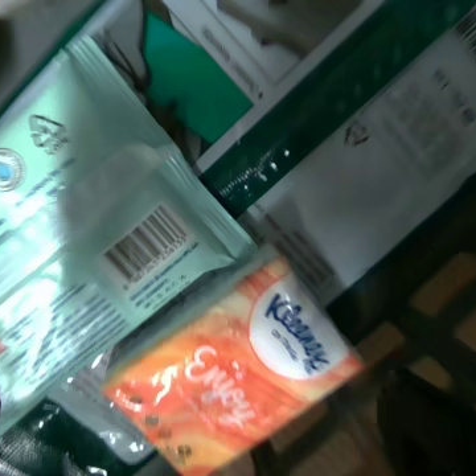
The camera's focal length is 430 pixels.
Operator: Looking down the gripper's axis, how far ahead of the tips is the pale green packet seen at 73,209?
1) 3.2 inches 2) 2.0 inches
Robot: 2
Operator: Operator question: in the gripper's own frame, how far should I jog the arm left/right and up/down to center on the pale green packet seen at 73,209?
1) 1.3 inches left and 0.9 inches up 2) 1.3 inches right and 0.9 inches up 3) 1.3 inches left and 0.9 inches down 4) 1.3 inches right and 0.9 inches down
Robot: 1
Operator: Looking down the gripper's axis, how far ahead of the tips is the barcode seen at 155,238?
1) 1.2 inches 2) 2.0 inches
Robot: 2
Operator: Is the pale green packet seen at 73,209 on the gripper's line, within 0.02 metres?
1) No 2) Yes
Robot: 1
